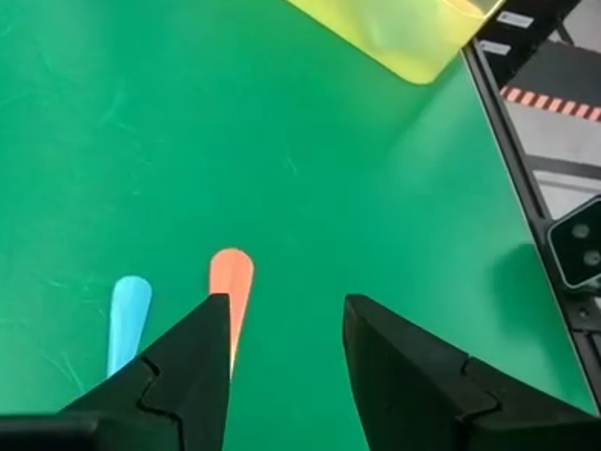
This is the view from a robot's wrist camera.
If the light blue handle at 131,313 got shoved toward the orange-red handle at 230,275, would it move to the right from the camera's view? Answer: yes
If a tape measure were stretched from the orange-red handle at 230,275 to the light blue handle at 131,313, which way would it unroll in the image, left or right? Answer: left
